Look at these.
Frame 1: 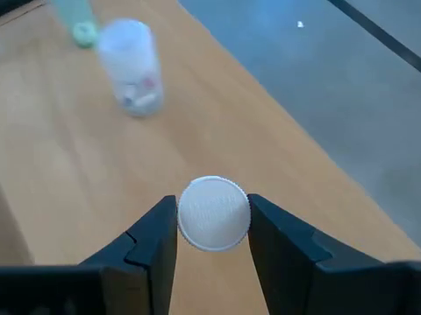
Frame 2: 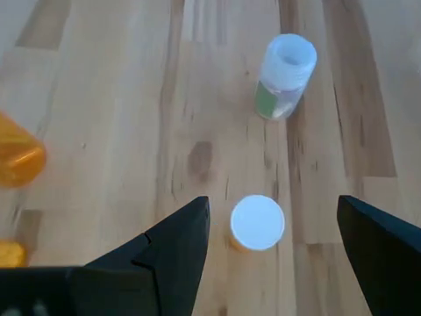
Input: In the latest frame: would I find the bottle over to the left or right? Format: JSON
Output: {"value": "right"}
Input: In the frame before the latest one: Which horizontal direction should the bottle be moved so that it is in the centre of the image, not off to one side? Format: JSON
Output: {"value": "right"}
